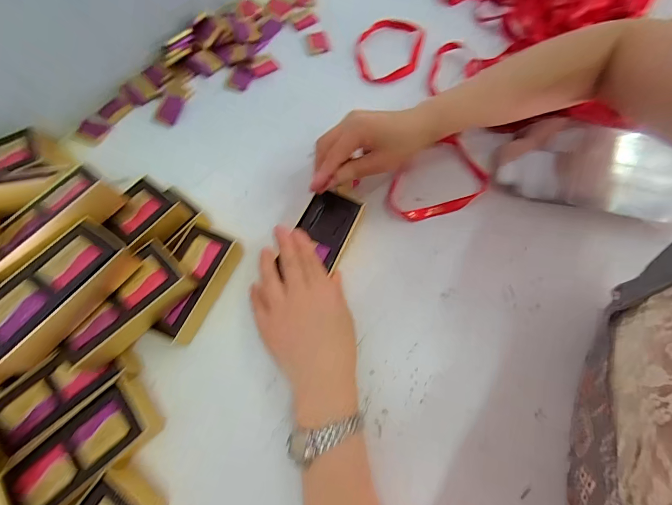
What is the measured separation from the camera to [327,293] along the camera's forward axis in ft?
0.984

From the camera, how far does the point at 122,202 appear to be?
0.316m

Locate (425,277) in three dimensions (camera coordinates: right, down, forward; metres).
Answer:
(0.094, 0.027, 0.348)

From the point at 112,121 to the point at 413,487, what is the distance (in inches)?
21.57

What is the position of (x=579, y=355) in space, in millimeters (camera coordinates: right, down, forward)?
(228, 96, 306)

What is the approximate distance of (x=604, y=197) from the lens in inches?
13.43

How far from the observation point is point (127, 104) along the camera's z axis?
455mm

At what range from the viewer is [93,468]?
26.8 cm

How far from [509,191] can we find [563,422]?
230mm

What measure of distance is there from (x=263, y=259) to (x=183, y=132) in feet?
0.778

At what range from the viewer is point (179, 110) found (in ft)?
1.484

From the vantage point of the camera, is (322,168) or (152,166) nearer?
(322,168)

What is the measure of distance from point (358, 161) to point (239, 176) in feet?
0.533

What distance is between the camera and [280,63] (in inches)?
18.63

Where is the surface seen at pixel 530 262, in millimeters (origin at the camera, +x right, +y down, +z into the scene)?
(204, 10, 344)

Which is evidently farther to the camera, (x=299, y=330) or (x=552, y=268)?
(x=552, y=268)

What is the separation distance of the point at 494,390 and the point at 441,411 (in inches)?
2.13

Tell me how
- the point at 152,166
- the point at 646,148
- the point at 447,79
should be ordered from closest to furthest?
1. the point at 646,148
2. the point at 152,166
3. the point at 447,79

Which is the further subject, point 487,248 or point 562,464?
point 487,248

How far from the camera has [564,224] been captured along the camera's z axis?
1.134 ft

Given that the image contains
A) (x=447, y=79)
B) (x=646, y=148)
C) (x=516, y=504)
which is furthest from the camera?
(x=447, y=79)

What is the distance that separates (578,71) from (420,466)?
1.290 feet

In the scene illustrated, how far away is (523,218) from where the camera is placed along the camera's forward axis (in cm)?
35.4
